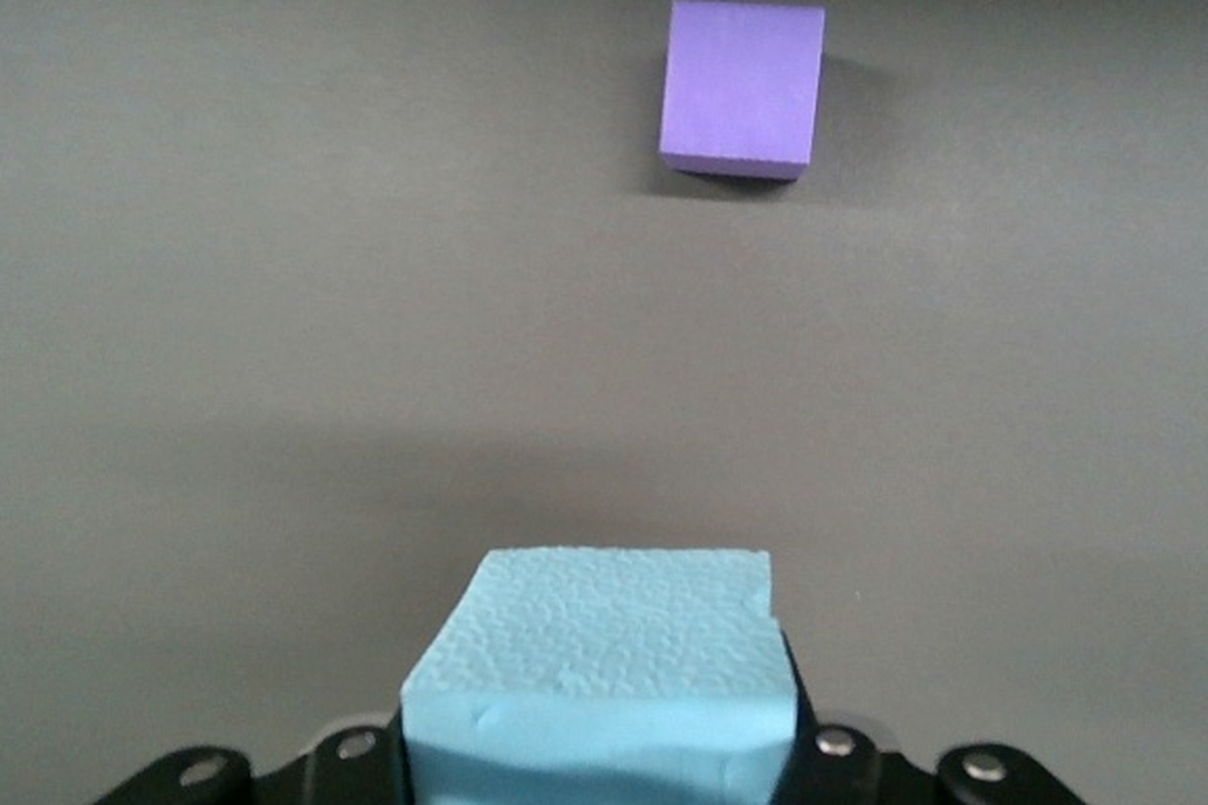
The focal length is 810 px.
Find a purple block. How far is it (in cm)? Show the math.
Position in the image: (743, 61)
Edge pixels: (666, 82), (816, 94)
Span in pixels = √((816 − 666)² + (94 − 82)²) = 150 px
True span ≈ 6.1 cm
Distance from the camera = focal length × true span ÷ span in pixels = 810 × 6.1 ÷ 150 = 32.9 cm
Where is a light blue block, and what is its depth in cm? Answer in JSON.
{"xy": [599, 705], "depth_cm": 10.9}
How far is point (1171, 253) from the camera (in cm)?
36.8
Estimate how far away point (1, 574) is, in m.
0.456
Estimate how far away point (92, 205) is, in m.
0.418
